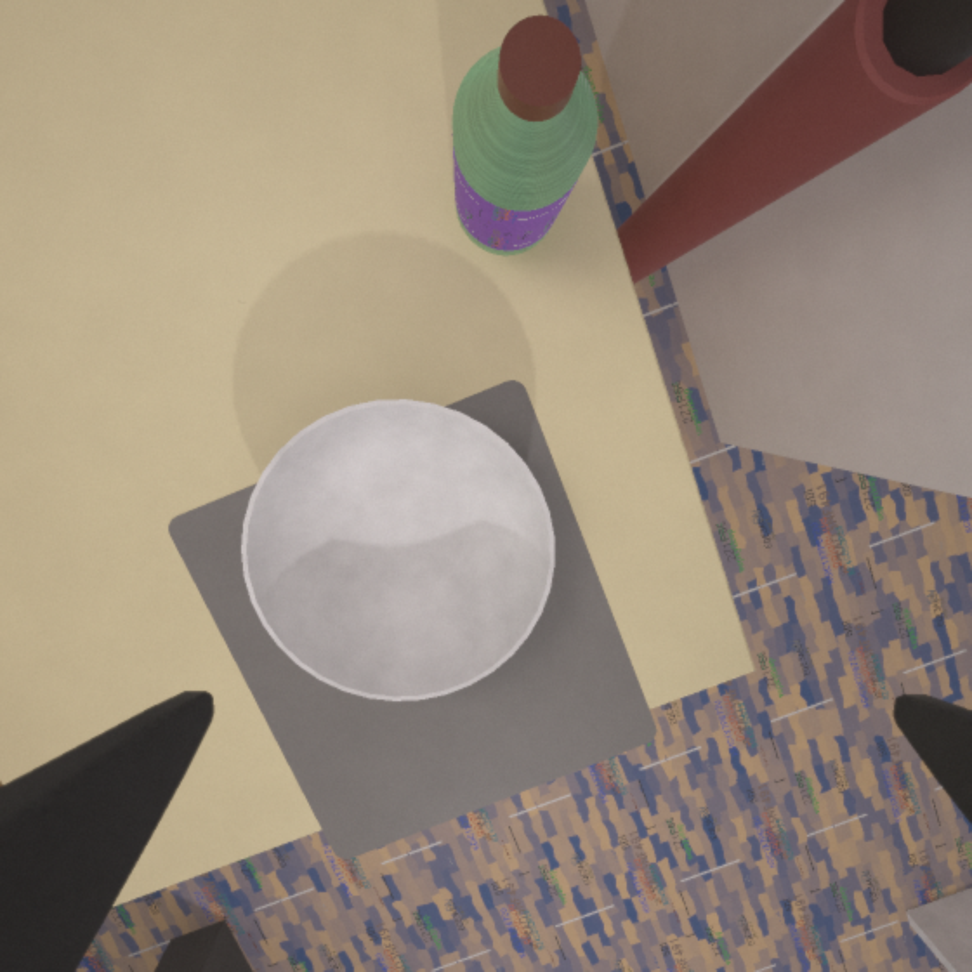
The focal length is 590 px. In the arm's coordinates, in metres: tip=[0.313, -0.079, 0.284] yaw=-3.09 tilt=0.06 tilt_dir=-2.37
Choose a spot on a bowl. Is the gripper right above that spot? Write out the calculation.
Bowl: at (398, 549)
Spot straight below the gripper: (483, 462)
Error right in the picture ≈ -0.058 m
Error up in the picture ≈ -0.062 m
Picture right, in the arm's axes = (cos(yaw), sin(yaw)) = (cos(-3.09), sin(-3.09)) = (-0.999, -0.052)
Picture up, in the arm's axes = (-sin(yaw), cos(yaw)) = (0.052, -0.999)
Move = error right × picture right + error up × picture up = -0.058 × (-0.999, -0.052) + (-0.062) × (0.052, -0.999) = (0.055, 0.065) m
Target = tip + move = (0.313, -0.079) + (0.055, 0.065) = (0.368, -0.014) m
Length of the move = √(0.055² + 0.065²) = 0.085 m
Lined up (within 0.02 m)? 0.085 ≥ 0.02, so no
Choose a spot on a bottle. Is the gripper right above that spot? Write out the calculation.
Bottle: at (521, 136)
Spot straight below the gripper: (483, 462)
Error right in the picture ≈ 0.012 m
Error up in the picture ≈ 0.150 m
Picture right, in the arm's axes = (cos(yaw), sin(yaw)) = (cos(-3.09), sin(-3.09)) = (-0.999, -0.052)
Picture up, in the arm's axes = (-sin(yaw), cos(yaw)) = (0.052, -0.999)
Move = error right × picture right + error up × picture up = 0.012 × (-0.999, -0.052) + 0.150 × (0.052, -0.999) = (-0.004, -0.150) m
Target = tip + move = (0.313, -0.079) + (-0.004, -0.150) = (0.309, -0.229) m
Length of the move = √((-0.004)² + (-0.150)²) = 0.150 m
Lined up (within 0.02 m)? 0.150 ≥ 0.02, so no
